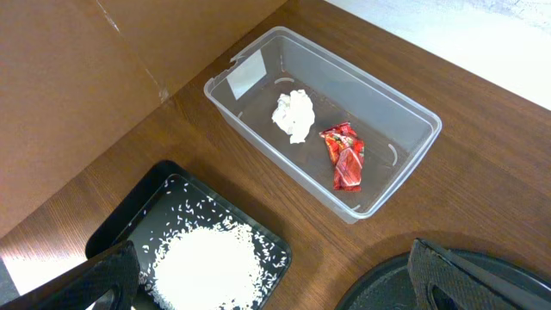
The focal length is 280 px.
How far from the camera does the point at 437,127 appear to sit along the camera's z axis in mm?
365

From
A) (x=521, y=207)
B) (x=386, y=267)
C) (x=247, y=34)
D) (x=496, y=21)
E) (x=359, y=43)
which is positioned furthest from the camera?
(x=247, y=34)

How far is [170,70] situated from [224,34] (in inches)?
5.33

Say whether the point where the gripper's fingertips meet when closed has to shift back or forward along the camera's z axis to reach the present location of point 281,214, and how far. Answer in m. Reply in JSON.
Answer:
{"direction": "forward", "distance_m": 0.343}

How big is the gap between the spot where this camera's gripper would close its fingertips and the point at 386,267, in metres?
0.34

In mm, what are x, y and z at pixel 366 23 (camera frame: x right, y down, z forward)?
(193, -286, 601)

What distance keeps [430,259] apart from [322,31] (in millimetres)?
606

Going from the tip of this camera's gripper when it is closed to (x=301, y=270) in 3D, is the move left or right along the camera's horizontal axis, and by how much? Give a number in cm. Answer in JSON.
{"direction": "right", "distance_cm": 3.6}

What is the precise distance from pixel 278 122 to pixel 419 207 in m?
0.27

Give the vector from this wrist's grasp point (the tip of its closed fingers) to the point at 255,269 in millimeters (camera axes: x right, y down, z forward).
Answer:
(-30, 129, 306)

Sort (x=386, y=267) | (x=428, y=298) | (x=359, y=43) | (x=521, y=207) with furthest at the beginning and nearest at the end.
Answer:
(x=359, y=43) > (x=521, y=207) > (x=386, y=267) > (x=428, y=298)

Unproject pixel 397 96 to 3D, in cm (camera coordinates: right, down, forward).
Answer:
(17.3, -8.5, 40.2)

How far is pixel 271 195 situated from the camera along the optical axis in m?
0.45

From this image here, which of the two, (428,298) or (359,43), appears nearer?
(428,298)

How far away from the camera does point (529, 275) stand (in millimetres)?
349

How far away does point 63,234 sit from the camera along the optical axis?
46.3 centimetres

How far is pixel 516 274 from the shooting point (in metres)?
0.35

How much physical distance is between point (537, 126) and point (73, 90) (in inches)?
29.10

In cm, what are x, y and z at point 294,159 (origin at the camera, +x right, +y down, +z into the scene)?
(2.9, 0.7, 47.4)

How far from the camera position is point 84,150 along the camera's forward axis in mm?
492

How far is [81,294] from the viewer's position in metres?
0.07

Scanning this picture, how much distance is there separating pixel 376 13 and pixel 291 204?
1.426ft

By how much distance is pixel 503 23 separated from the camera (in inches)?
16.87

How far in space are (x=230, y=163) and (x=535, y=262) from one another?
1.517 feet

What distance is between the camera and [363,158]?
464mm

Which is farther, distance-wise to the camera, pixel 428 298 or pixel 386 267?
pixel 386 267

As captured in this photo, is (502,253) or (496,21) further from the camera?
(496,21)
